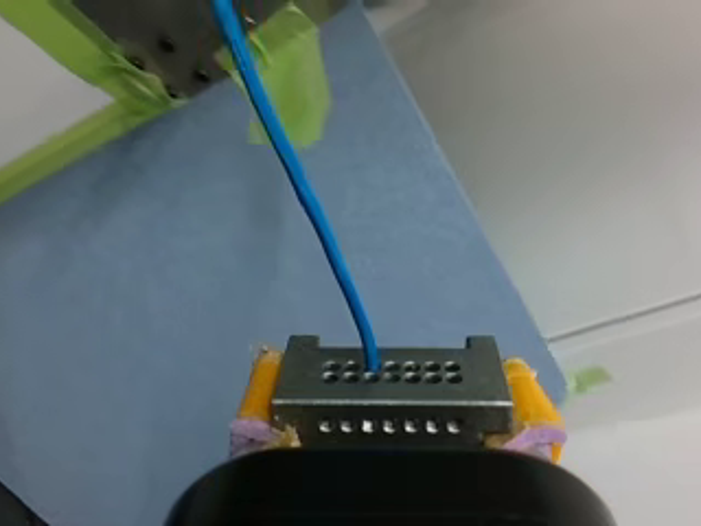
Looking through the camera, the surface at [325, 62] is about 58.3 centimetres away.
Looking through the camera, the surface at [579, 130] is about 71.2 centimetres away.
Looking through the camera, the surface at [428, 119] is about 69.3 centimetres away.
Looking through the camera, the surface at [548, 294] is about 74.0 centimetres away.
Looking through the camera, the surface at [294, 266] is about 67.7 centimetres away.
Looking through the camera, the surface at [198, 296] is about 69.7 centimetres away.
